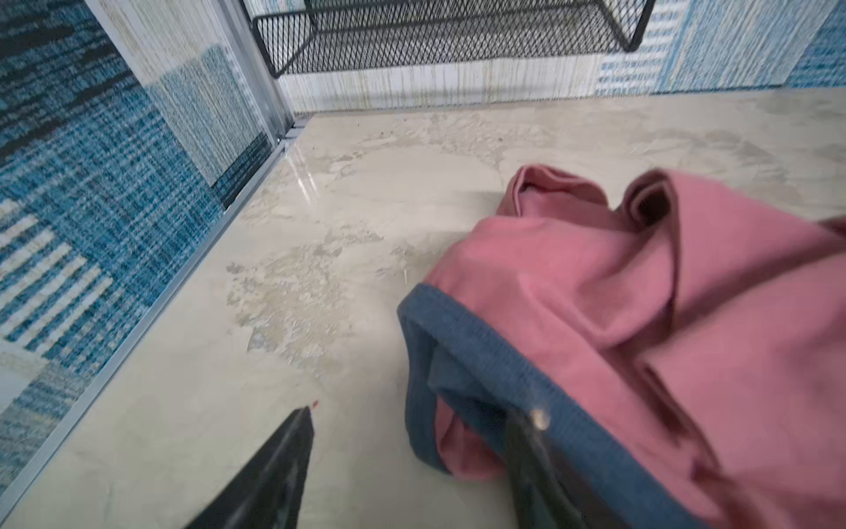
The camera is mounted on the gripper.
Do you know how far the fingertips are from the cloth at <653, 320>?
8.7 centimetres.
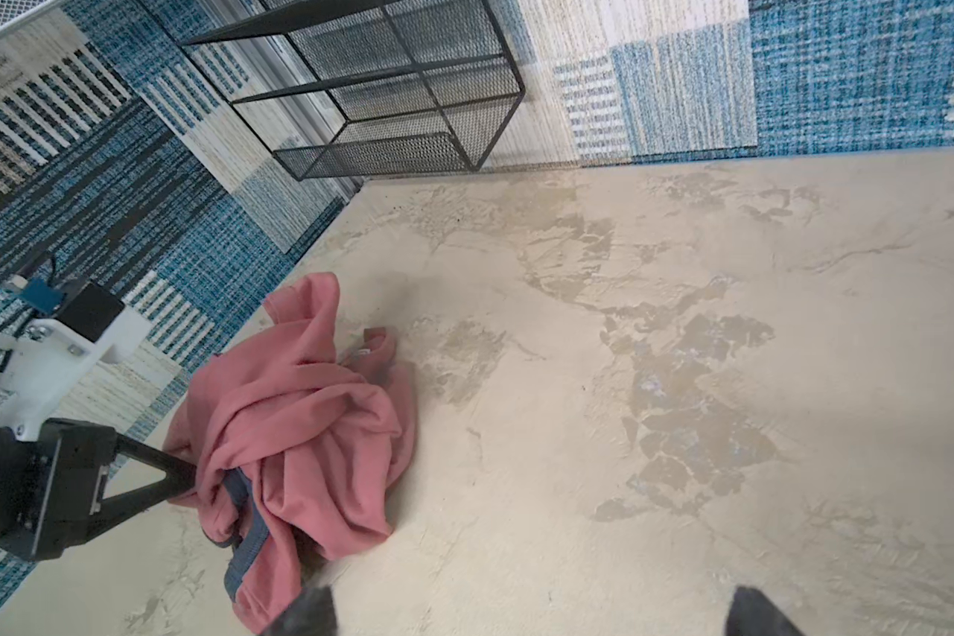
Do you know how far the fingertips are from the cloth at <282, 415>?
30.1 centimetres.
